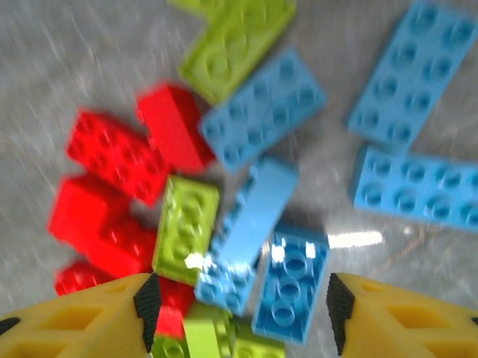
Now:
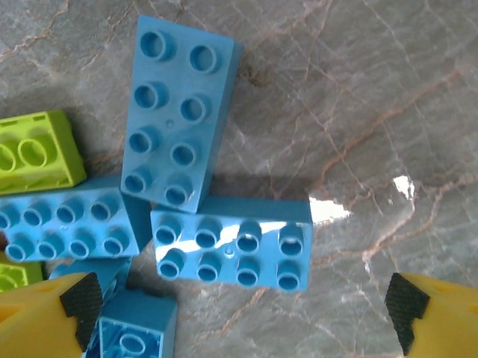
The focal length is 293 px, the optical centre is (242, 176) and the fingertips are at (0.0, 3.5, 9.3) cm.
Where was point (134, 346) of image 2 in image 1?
[295, 265]
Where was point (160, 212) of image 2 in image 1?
[374, 153]
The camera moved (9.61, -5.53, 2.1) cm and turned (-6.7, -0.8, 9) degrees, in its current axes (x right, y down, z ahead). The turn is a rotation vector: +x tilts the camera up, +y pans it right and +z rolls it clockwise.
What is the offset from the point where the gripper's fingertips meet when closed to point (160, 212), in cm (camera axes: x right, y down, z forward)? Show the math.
In image 1: (374, 153)
Lens distortion: small
Without the rotation = (374, 153) rotated by (6.7, 0.8, -9) degrees = (374, 96)
Shift in x = 374 − 160 = 214 px
Pixels from centre = 374 − 242 = 132 px
Depth = (focal length × move right − pixels from centre × move ahead) ÷ shift = (293 × 9.61 − 132 × 2.1) ÷ 214 = (2815.73 − 277.2) ÷ 214 = 2538.53 ÷ 214 = 11.9 cm
Right of the camera = (x − centre x) × depth ÷ focal length = (160 − 242) × 11.9 ÷ 293 = -3.3 cm
Down from the camera = (y − centre y) × depth ÷ focal length = (212 − 176) × 11.9 ÷ 293 = 1.5 cm
From the fingertips = (right, down, depth) − fingertips = (-3.3, 1.5, 11.9) − (0.0, 3.5, 9.3) = (-3.3, -2.0, 2.6) cm
Is that point where the fingertips would close? no
